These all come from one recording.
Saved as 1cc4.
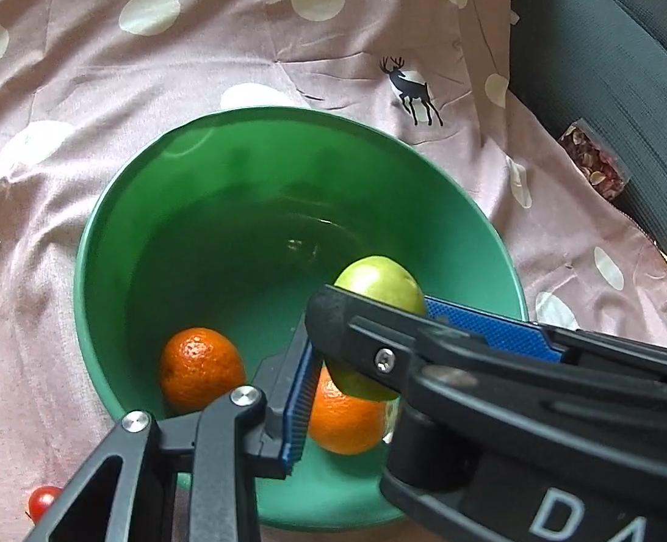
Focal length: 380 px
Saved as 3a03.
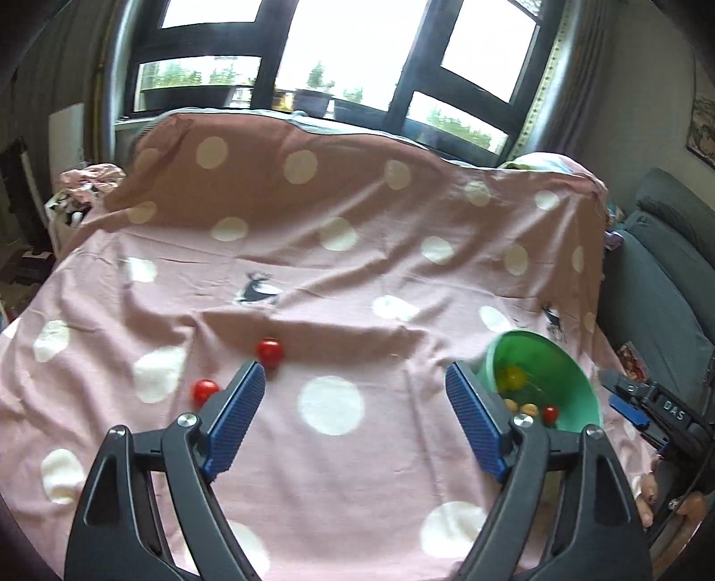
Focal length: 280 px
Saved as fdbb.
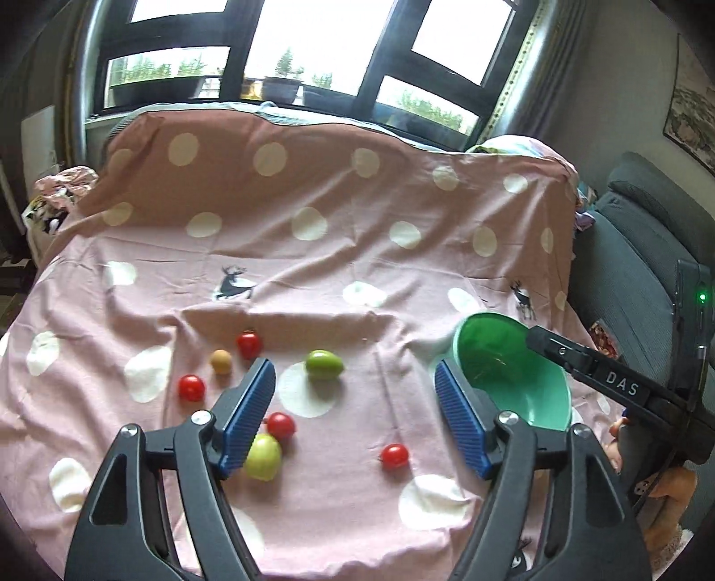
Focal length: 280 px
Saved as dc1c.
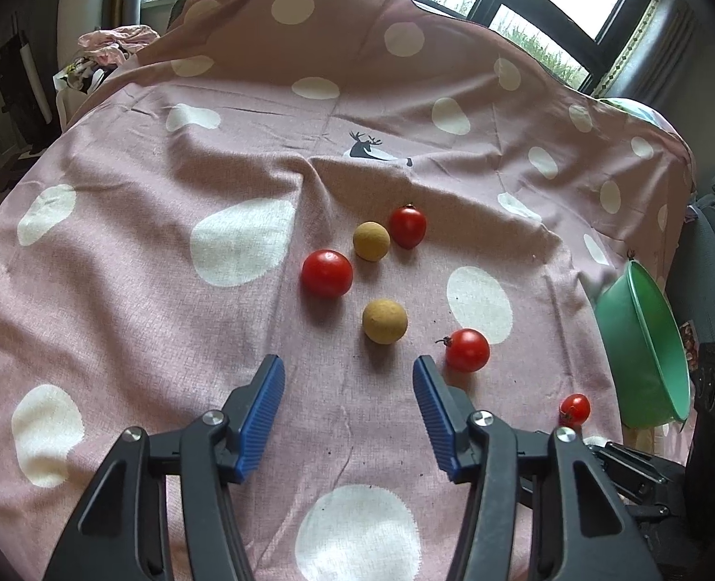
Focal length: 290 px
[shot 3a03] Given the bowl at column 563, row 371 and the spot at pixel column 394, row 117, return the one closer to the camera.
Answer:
bowl at column 563, row 371
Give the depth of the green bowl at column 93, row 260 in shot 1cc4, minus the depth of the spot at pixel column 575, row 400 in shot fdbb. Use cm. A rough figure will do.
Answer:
-27
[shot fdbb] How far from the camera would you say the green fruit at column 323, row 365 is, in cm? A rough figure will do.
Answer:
29
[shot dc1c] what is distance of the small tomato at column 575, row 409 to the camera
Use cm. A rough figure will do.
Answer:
16
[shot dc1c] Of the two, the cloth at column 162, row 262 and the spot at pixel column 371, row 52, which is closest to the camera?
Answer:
cloth at column 162, row 262
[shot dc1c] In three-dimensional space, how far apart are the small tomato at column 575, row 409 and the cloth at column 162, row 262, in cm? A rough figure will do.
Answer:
30
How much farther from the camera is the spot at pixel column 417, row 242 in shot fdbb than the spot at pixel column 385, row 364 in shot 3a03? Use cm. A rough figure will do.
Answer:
23
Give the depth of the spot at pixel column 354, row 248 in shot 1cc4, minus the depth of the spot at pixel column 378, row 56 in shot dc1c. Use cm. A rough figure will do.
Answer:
-10
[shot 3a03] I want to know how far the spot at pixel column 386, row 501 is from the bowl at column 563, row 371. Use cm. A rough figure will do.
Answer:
30
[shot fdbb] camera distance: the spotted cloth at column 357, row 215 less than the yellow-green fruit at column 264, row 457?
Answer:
Nope.
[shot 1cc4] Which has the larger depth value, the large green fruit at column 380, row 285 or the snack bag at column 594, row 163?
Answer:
snack bag
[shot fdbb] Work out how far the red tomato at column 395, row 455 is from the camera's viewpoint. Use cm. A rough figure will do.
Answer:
23
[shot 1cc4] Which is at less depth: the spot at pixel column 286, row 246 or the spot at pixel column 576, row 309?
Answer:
spot at pixel column 286, row 246
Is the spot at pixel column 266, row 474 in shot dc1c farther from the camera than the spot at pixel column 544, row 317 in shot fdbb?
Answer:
Nope.
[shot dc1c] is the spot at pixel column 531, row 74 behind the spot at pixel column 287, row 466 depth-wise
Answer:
Yep.
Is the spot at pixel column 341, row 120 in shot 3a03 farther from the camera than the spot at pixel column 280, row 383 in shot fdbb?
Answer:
Yep.
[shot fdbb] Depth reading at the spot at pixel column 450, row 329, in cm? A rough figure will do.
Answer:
39
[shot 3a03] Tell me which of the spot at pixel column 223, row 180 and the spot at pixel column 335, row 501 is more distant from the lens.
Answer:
spot at pixel column 223, row 180
